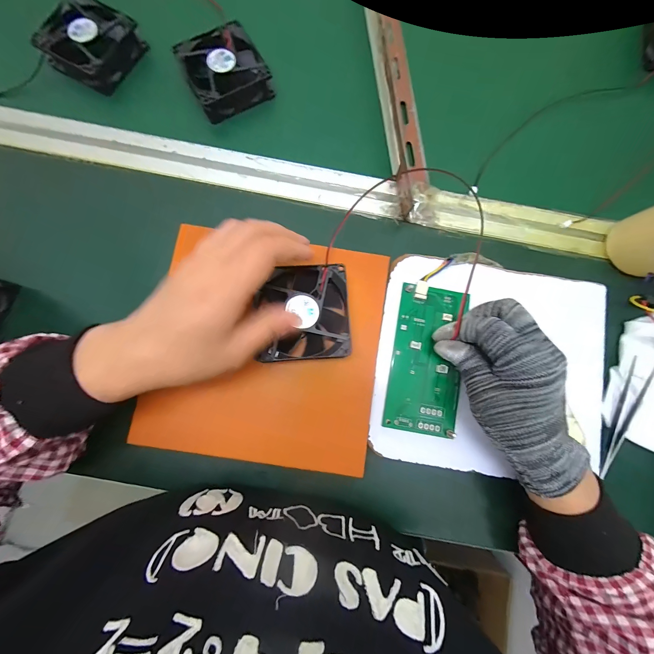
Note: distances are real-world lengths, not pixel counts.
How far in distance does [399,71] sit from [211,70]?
20.8 centimetres

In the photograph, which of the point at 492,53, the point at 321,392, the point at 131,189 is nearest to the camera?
the point at 321,392

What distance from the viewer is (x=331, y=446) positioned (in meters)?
0.262

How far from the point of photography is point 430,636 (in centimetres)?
16.9

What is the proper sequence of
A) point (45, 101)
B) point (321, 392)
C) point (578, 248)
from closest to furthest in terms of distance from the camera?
point (321, 392) < point (578, 248) < point (45, 101)

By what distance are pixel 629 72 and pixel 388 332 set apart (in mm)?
455

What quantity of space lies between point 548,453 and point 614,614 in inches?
4.55

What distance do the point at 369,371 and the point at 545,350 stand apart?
131 mm

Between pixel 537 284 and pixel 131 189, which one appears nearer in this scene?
pixel 537 284

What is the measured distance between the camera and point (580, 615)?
20.6 centimetres

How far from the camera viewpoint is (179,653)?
0.449 feet

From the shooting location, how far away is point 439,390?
26.4cm

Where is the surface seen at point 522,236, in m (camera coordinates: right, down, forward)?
(0.213, -0.098, 0.315)

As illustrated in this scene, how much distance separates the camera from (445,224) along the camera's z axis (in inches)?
12.08

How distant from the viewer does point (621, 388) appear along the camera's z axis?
0.278 m

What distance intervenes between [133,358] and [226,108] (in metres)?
0.286

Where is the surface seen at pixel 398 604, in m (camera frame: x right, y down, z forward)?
(0.044, 0.170, 0.177)

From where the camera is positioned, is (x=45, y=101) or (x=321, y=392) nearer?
(x=321, y=392)

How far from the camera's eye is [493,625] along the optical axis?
66.6cm

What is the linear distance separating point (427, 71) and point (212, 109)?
1.258 feet

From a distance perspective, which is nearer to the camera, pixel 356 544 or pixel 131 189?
pixel 356 544

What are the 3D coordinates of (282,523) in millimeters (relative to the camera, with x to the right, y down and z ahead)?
(-31, 138, 203)

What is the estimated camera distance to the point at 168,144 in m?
0.309
